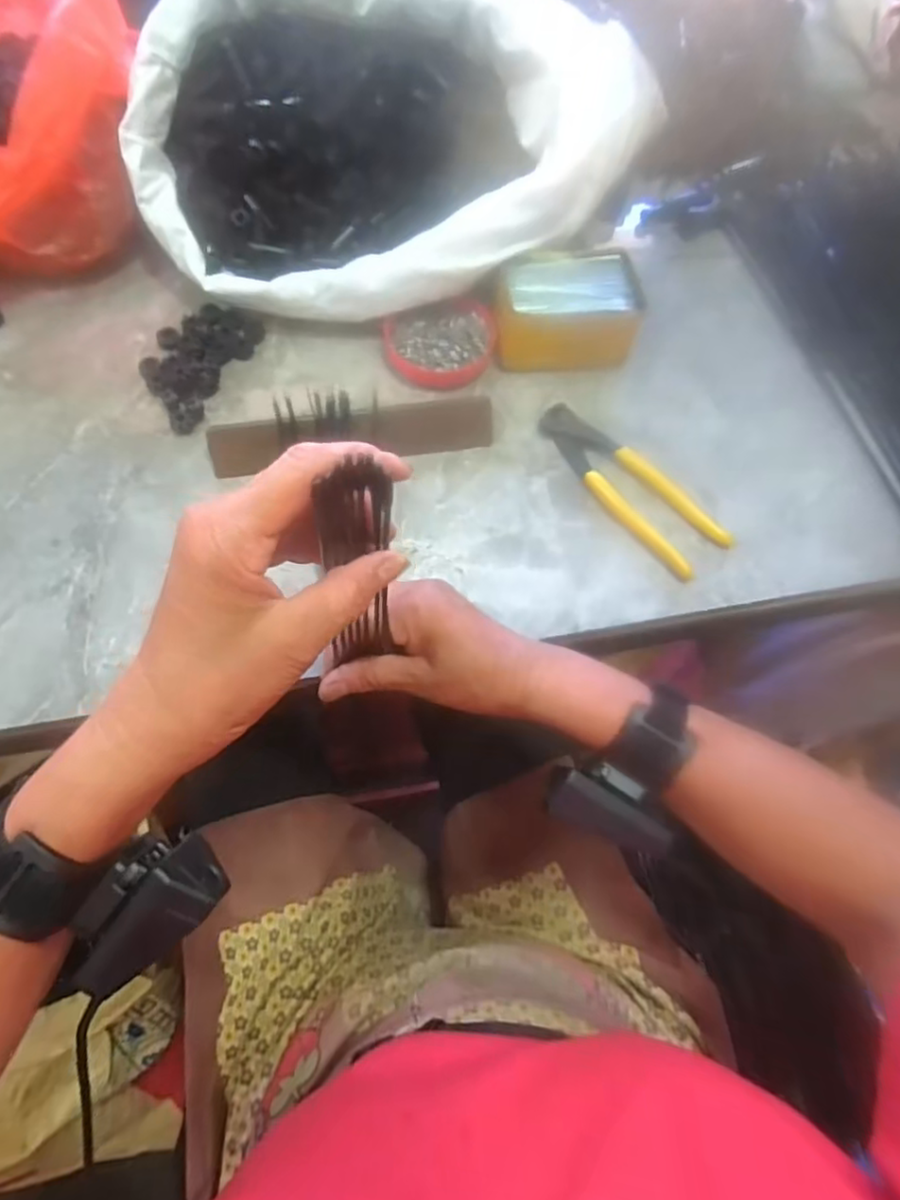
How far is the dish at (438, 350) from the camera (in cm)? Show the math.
Edge pixels: (382, 344), (495, 344)
Physical size parallel to the image plane ≈ 9.3 cm
Apparent size = 495 − 382 = 113 px
Focal length ≈ 650 px
Distance = focal length × physical size ÷ apparent size = 650 × 9.3 ÷ 113 = 53.5 cm
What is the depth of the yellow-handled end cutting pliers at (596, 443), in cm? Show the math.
Edge pixels: (539, 424), (693, 571)
Physical size parallel to the image plane ≈ 16.1 cm
Apparent size = √((693 − 539)² + (571 − 424)²) = 213 px
Distance = focal length × physical size ÷ apparent size = 650 × 16.1 ÷ 213 = 49.1 cm
